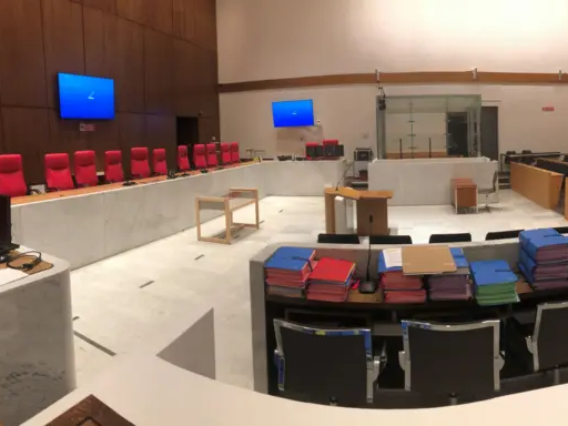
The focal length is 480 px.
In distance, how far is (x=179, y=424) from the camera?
108 centimetres

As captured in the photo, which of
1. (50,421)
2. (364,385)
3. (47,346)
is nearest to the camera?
(50,421)

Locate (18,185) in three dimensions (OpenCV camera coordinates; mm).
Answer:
(-3481, -357, 6552)

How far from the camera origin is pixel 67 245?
5.75 m

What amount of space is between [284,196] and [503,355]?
9.75 m

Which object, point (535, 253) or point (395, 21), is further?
point (395, 21)

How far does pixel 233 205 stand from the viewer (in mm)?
7478

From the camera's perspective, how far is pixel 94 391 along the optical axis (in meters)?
1.22

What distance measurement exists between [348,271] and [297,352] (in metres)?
0.64

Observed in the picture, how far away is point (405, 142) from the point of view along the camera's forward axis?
433 inches

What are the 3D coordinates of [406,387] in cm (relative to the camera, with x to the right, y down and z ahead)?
(63, 90, 246)

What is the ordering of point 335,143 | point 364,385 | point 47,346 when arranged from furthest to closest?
point 335,143 > point 47,346 > point 364,385

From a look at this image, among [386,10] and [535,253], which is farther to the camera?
[386,10]

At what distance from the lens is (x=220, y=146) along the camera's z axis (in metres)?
12.0

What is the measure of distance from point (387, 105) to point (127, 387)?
10846mm

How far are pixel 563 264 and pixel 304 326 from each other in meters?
1.64

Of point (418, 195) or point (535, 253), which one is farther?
point (418, 195)

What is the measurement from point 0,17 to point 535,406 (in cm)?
937

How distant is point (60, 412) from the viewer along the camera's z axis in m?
1.15

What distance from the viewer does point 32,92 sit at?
8.62 metres

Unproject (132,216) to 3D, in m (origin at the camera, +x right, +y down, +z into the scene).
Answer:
(-2.10, 0.05, 6.87)

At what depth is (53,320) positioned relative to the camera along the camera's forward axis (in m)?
2.81

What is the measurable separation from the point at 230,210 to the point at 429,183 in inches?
191
